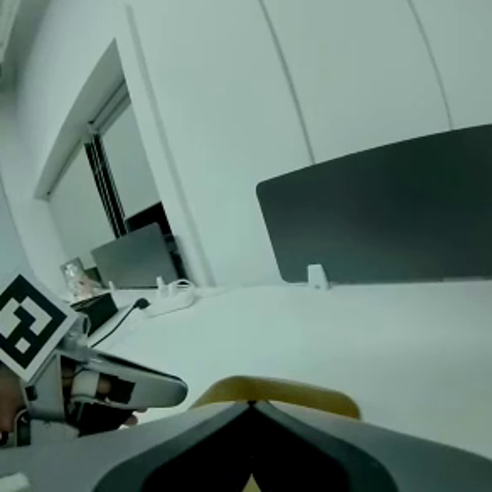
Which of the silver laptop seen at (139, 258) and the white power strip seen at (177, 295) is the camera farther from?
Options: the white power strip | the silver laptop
the silver laptop
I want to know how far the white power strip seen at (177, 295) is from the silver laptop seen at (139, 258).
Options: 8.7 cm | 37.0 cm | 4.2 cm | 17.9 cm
37.0 cm
